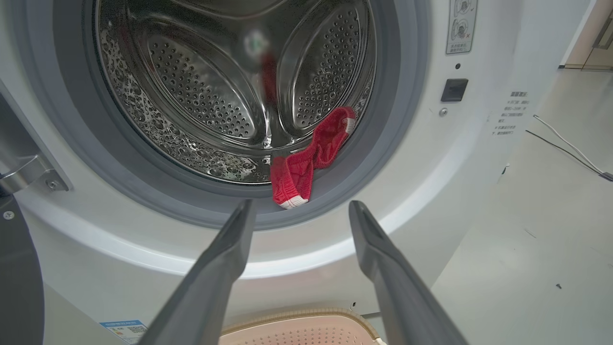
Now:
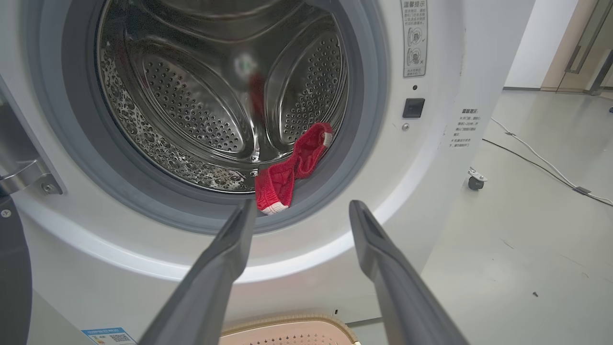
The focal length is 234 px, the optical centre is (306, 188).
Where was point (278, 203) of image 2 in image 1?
[298, 196]
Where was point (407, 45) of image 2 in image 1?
[453, 16]
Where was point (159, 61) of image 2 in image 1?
[164, 42]
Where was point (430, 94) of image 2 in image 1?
[474, 73]
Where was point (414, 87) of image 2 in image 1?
[457, 66]
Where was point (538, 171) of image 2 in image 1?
[562, 155]
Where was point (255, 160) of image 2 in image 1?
[266, 146]
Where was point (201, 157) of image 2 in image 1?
[212, 144]
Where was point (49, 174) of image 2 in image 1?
[53, 170]
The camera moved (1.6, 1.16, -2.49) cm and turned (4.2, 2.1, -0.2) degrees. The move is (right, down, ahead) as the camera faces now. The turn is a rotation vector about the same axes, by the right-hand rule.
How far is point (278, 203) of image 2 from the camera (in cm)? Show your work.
Match in image 1: (298, 196)
Lens distortion: small
Corrected for the turn = (298, 196) rotated by (-4.2, -2.1, 0.2) degrees = (289, 213)
Disparity in x = 289 - 278 = 11 px
Pixels from centre = 289 - 306 = -17 px
Depth = (focal length * move right - pixels from centre * move ahead) / disparity = (234 * 1.6 - (-17) * (-2.49)) / 11 = (374.4 - 42.33) / 11 = 332.07 / 11 = 30.2 cm
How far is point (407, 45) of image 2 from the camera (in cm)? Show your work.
Match in image 1: (453, 16)
Lens distortion: too large to triangulate
Estimated depth ≈ 22.1 cm
